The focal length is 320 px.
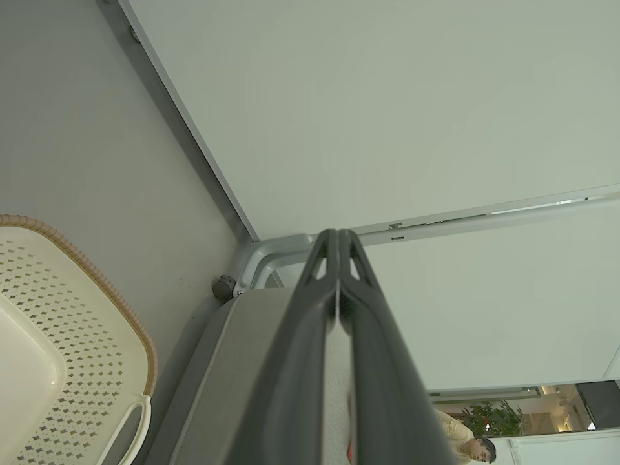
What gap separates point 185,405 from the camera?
57.6 cm

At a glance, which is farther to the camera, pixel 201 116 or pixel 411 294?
pixel 411 294

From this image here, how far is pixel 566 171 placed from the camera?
692 millimetres

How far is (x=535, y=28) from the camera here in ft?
1.72

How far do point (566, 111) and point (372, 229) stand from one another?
1.667 ft

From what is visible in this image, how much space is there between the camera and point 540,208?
0.77 m

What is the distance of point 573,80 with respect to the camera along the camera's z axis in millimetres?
566

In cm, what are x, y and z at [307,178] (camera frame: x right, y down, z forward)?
(-0.4, -13.6, 79.5)

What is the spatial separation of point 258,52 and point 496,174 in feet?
1.96

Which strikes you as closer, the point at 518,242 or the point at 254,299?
the point at 254,299

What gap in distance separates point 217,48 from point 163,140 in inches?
10.08

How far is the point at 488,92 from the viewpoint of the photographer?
0.61 meters

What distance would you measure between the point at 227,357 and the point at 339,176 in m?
0.47

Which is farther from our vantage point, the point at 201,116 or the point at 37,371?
the point at 201,116

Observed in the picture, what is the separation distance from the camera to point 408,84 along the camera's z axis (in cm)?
61.9

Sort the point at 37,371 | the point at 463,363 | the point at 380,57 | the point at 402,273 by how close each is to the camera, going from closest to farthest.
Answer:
the point at 37,371 < the point at 380,57 < the point at 402,273 < the point at 463,363

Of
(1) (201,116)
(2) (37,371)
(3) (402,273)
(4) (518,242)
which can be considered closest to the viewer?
(2) (37,371)

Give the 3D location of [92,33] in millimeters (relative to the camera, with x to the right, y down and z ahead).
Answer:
(-417, -381, 599)

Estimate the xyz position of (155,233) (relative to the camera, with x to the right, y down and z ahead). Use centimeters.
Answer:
(-32.8, 0.1, 69.2)

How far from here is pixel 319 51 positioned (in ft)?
1.98

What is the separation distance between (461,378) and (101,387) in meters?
1.35

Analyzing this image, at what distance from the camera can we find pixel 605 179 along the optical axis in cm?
68.7

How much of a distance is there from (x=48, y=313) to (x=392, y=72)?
69.0 cm
